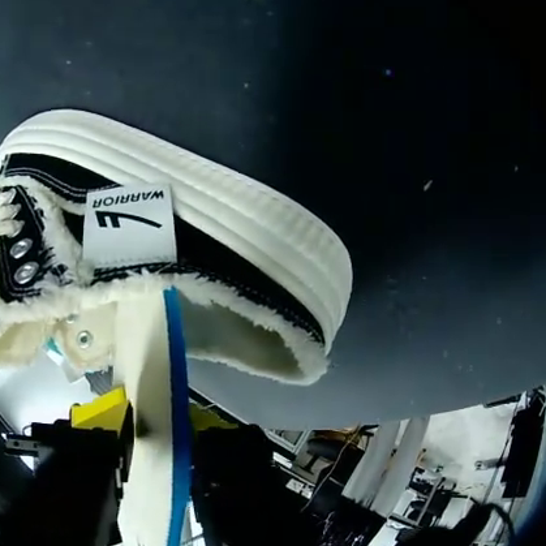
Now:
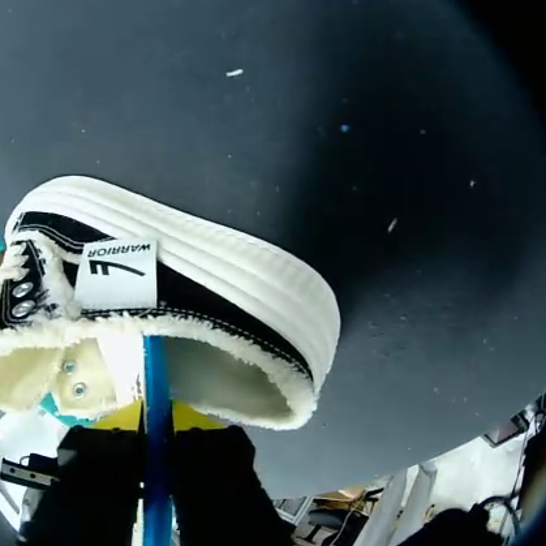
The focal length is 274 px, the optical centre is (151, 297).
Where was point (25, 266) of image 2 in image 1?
[18, 218]
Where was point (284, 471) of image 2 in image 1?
[288, 405]
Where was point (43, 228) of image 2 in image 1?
[35, 173]
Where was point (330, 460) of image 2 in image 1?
[333, 401]
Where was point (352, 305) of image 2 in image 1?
[369, 261]
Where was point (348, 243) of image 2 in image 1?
[376, 197]
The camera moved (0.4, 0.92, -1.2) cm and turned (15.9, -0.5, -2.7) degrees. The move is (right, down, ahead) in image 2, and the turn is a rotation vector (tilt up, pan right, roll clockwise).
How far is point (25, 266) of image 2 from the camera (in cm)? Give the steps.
Match in image 1: (18, 218)
Lens distortion: too large to triangulate
Estimated depth ≈ 14.2 cm
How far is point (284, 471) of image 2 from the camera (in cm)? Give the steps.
Match in image 1: (288, 405)
Lens distortion: too large to triangulate
Estimated depth ≈ 26.9 cm
